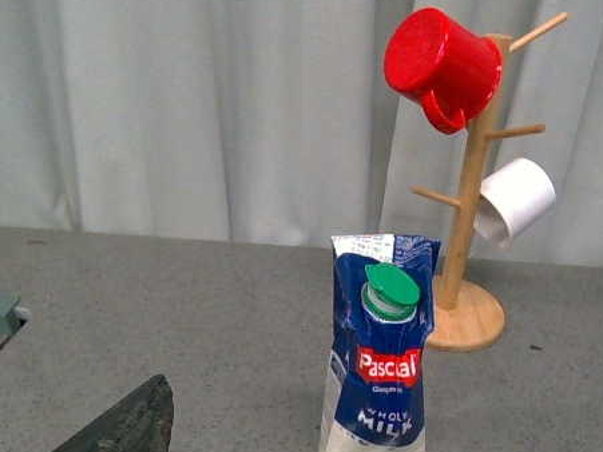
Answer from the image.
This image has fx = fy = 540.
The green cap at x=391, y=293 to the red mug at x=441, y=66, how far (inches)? 8.1
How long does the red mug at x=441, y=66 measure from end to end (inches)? 3.6
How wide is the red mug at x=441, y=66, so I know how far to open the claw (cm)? 6.6
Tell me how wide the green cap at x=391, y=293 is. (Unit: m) 0.030
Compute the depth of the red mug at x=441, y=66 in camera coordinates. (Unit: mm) 392
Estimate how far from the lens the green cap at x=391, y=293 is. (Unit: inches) 11.2
